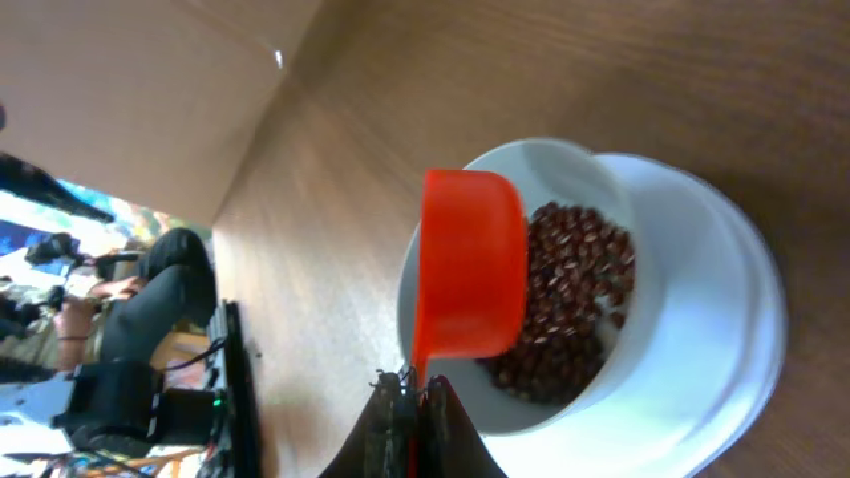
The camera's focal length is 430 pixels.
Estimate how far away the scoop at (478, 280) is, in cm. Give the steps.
Actual size ≈ 2.6 cm
Edge pixels: (420, 277), (524, 284)
Size in the image = sqrt((524 - 420)^2 + (284 - 277)^2) = 104 px
Depth = focal length * actual size / size in the image = 430 * 2.6 / 104 = 10.8 cm
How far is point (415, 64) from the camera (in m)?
0.463
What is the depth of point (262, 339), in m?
0.554
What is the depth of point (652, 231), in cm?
17.3
